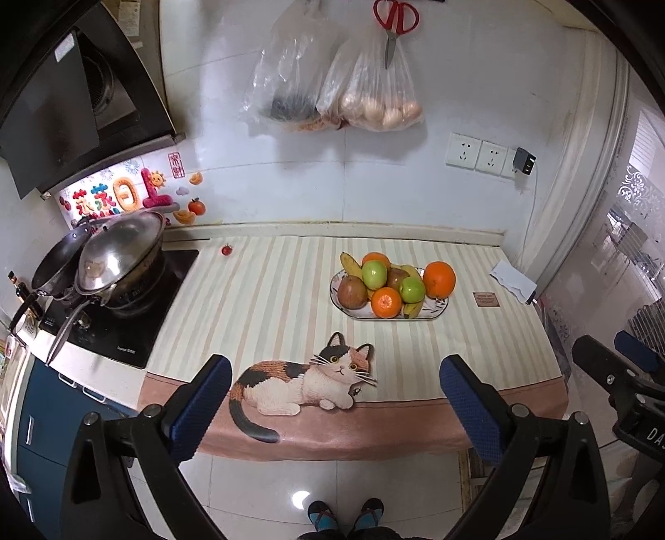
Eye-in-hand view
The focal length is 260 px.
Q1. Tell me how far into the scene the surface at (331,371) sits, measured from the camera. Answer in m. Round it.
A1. 0.46 m

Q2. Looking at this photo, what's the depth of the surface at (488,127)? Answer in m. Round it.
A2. 0.47 m

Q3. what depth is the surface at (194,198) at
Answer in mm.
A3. 652 mm

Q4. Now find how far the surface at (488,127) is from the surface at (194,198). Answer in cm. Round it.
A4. 84 cm

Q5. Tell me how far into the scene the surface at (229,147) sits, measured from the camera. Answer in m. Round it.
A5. 0.54 m

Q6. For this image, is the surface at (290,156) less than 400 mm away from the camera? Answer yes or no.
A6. no

